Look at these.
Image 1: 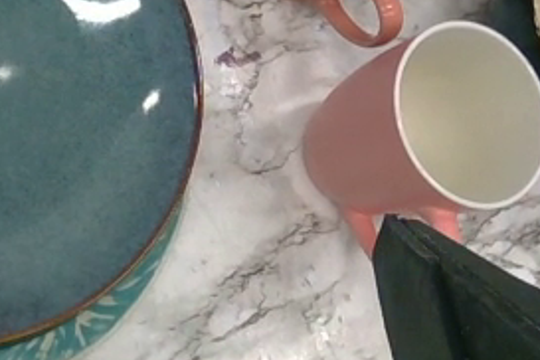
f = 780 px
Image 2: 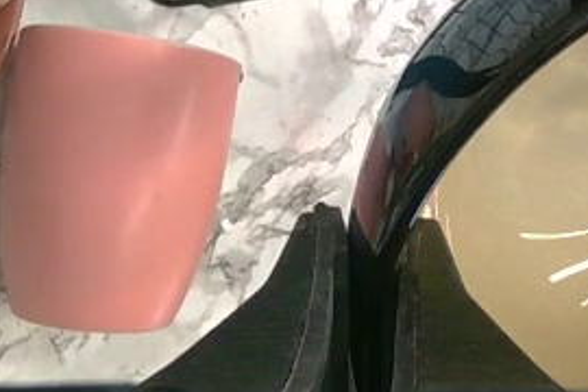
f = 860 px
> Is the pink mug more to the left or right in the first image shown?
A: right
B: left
A
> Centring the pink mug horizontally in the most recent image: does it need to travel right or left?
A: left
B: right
B
